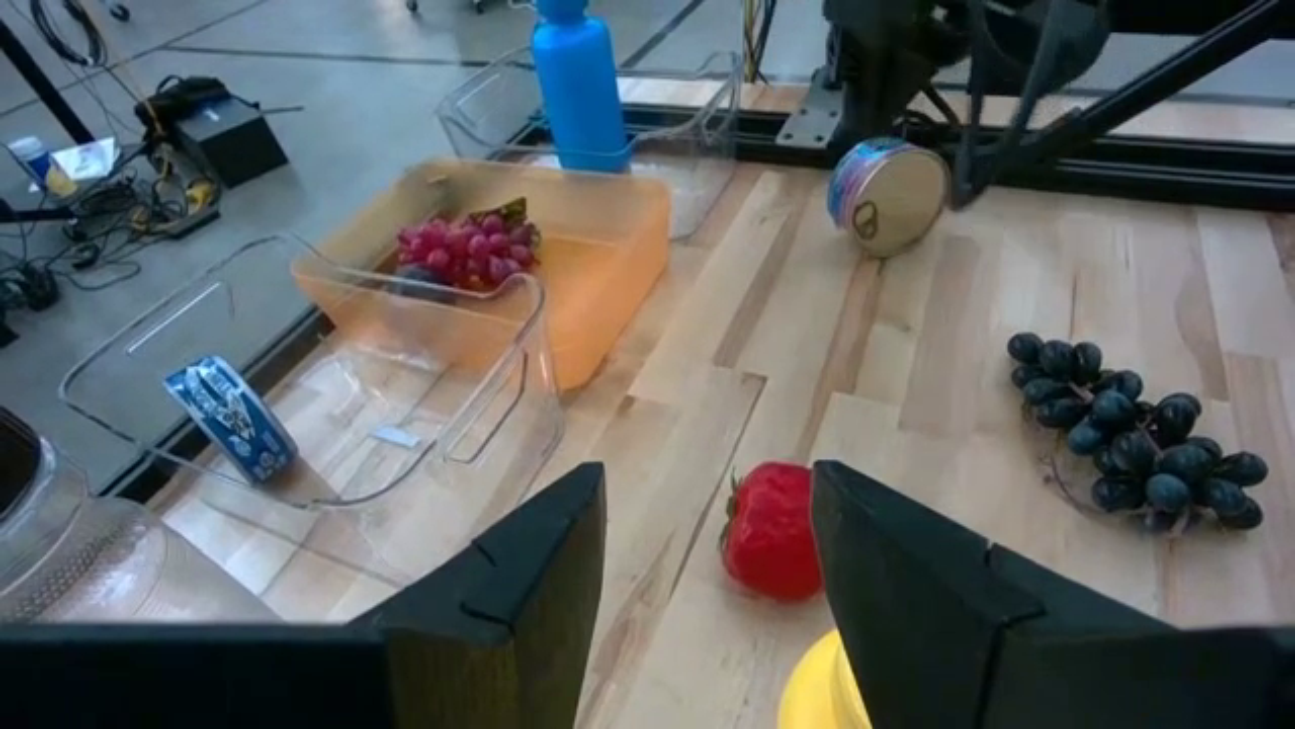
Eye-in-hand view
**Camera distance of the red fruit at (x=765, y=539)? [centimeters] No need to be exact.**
About 31 centimetres

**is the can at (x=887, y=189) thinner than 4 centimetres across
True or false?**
False

